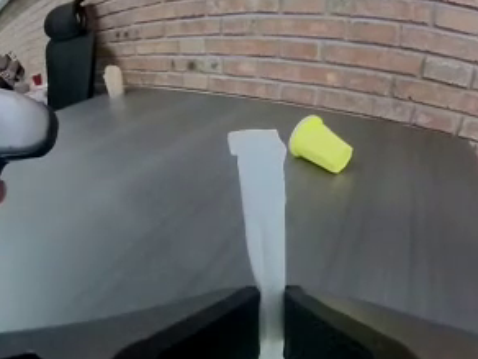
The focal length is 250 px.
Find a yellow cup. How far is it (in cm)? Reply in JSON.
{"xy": [318, 145], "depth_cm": 35.3}
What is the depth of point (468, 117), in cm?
47.6
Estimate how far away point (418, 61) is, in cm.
47.8
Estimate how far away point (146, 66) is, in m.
0.824
